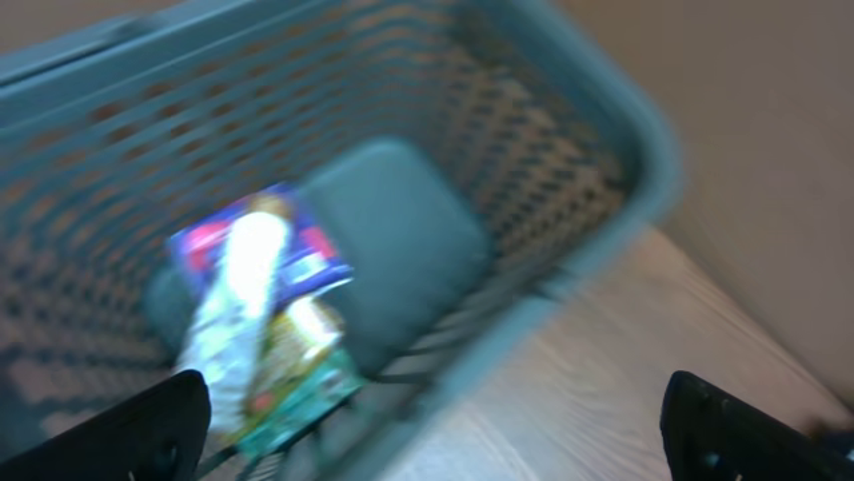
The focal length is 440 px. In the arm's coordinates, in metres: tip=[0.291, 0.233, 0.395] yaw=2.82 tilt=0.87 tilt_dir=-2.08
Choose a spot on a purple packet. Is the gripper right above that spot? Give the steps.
Purple packet: pixel (312, 271)
Where the gripper would land: (344, 413)
Gap right in the picture ≈ -0.045 m
Gap up in the picture ≈ 0.128 m
Picture right, in the arm's axes = (cos(yaw), sin(yaw)) = (cos(2.82), sin(2.82)) = (-0.949, 0.316)
Picture up, in the arm's axes = (-sin(yaw), cos(yaw)) = (-0.316, -0.949)
Move = gap right * picture right + gap up * picture up = -0.045 * (-0.949, 0.316) + 0.128 * (-0.316, -0.949) = (0.002, -0.136) m
New position = tip + move = (0.291, 0.233) + (0.002, -0.136) = (0.293, 0.097) m
Length of the move = sqrt(0.002^2 + (-0.136)^2) = 0.136 m
Lined up (within 0.02 m)? 0.136 >= 0.02, so no
